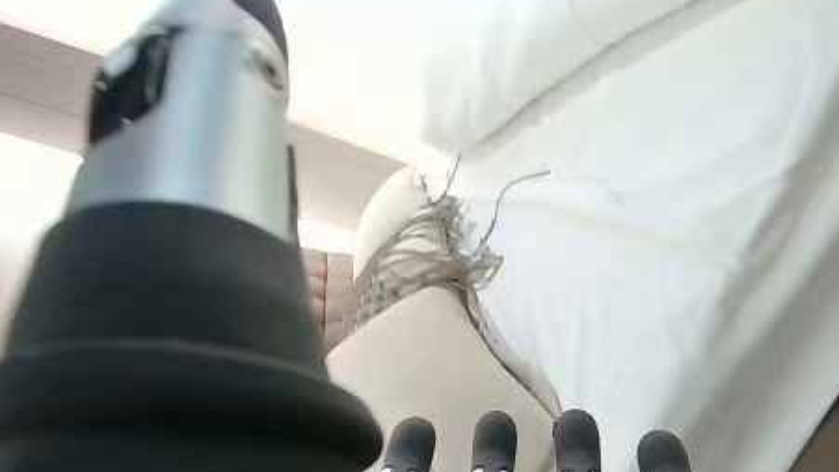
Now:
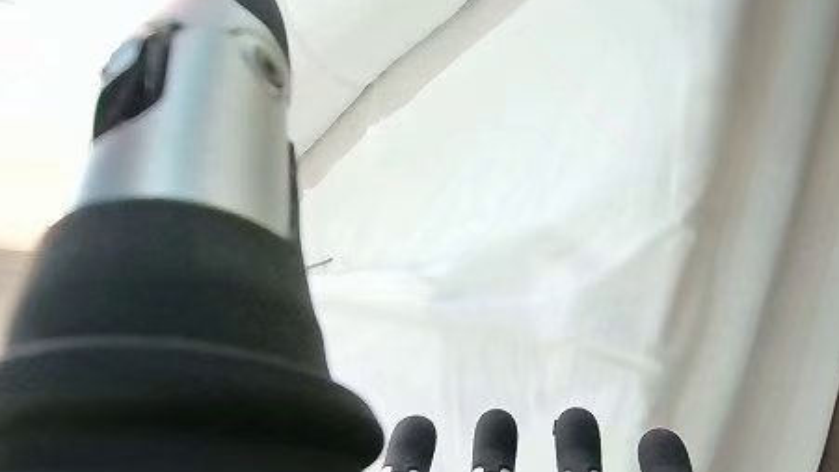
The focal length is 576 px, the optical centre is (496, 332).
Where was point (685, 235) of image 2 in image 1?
[782, 185]
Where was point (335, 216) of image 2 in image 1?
[563, 140]
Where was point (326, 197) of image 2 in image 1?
[560, 123]
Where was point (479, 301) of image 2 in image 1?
[639, 213]
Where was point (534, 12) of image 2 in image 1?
[738, 11]
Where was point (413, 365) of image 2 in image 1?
[585, 252]
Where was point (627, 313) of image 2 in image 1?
[728, 231]
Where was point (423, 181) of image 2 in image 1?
[630, 122]
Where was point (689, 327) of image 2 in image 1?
[767, 250]
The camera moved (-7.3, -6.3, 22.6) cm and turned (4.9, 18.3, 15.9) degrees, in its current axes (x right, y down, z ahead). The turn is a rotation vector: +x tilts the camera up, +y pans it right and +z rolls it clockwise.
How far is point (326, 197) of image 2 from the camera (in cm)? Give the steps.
In image 1: (560, 123)
Lens distortion: small
Without the rotation = (560, 123) rotated by (-4.9, -18.3, -15.9) degrees = (323, 188)
Parallax in y = 188 - 197 = -9 px, too small to triangulate
Depth ~ 69.4 cm
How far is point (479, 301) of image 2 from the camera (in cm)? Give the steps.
In image 1: (639, 213)
Lens distortion: small
Without the rotation = (639, 213) rotated by (-4.9, -18.3, -15.9) degrees = (424, 257)
Parallax in x = 424 - 479 = -55 px
Pixels from centre = 424 - 496 = -72 px
Depth = (focal length * move right - pixels from centre * move ahead) / parallax = (576 * (-7.3) - (-72) * 22.6) / (-55) = (-4204.8 - (-1627.2)) / (-55) = -2577.6 / (-55) = 46.9 cm
